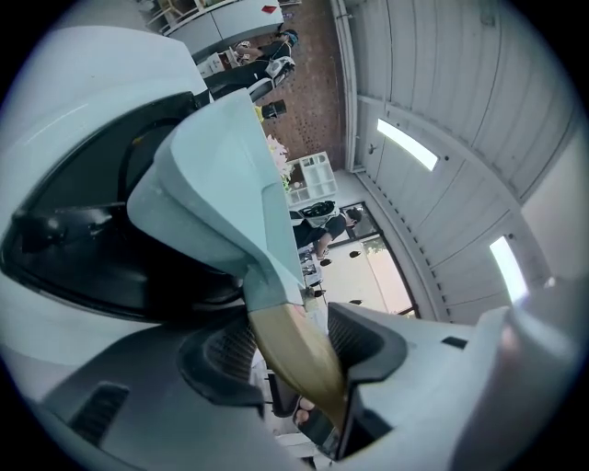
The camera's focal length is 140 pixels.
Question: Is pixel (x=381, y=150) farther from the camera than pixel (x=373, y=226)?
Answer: No.

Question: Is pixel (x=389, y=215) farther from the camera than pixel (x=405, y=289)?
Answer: Yes.

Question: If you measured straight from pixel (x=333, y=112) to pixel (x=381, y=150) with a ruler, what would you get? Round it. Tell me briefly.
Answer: A string stretched from pixel (x=333, y=112) to pixel (x=381, y=150) would measure 131 cm.

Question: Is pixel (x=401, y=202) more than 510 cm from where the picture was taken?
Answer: No.

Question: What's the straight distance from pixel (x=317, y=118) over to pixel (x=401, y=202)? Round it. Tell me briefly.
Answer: Measured point to point, pixel (x=317, y=118) and pixel (x=401, y=202) are 249 cm apart.

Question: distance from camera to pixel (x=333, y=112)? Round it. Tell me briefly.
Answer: In camera coordinates, pixel (x=333, y=112) has a depth of 238 cm.

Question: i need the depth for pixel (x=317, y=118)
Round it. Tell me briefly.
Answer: Pixel (x=317, y=118) sits 245 cm from the camera.

